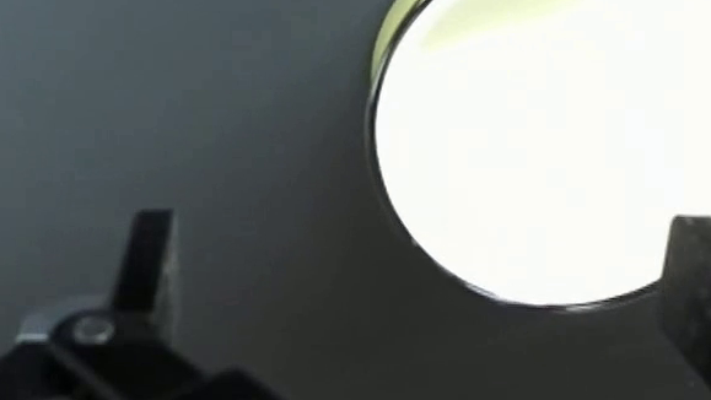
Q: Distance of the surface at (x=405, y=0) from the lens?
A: 0.283 m.
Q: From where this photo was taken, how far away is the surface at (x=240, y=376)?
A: 0.100 m.
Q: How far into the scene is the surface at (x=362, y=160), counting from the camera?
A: 0.315 m.
